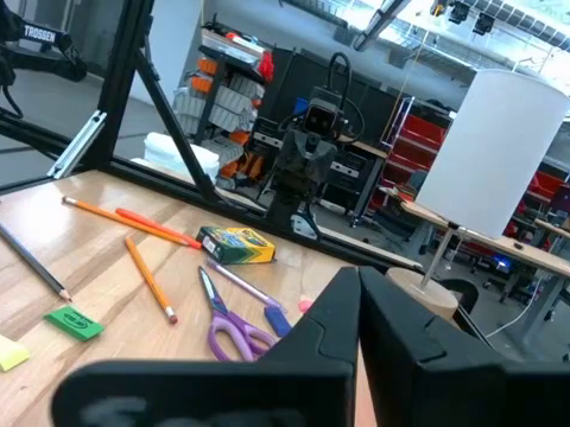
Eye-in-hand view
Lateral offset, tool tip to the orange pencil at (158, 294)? 7.3 in to the left
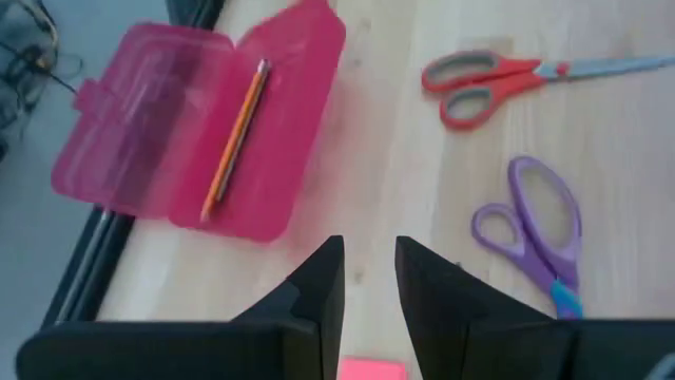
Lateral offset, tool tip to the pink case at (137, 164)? 9.0 in to the left
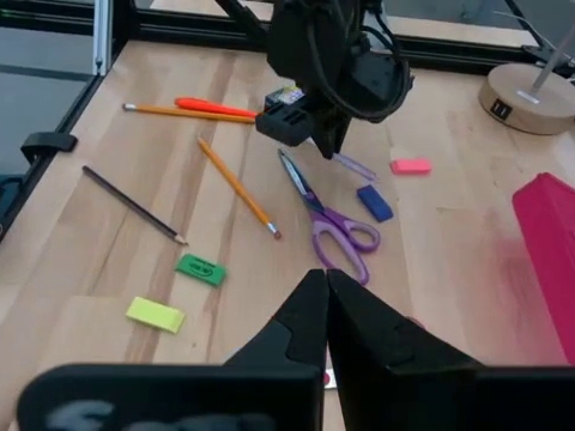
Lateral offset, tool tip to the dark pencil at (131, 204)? 7.1 in to the left
